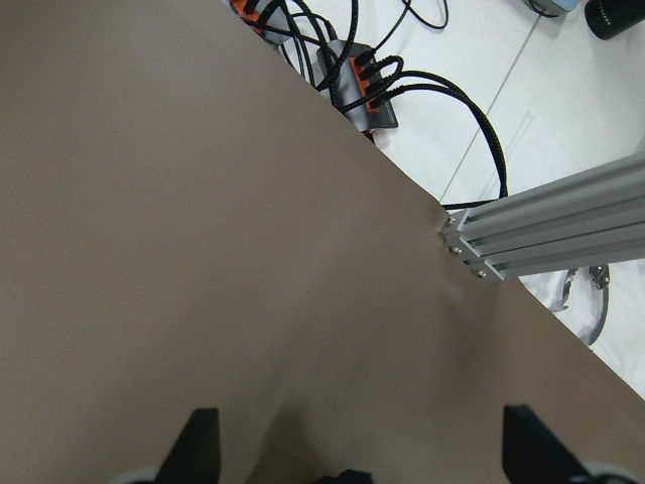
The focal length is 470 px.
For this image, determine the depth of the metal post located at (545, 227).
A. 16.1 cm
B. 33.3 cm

B

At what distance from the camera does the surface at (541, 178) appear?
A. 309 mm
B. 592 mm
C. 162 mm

B

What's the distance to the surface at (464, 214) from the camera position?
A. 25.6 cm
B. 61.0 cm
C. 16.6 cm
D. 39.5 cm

D

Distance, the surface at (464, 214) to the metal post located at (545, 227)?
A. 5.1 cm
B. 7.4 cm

B

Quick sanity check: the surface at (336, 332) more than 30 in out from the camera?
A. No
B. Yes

A

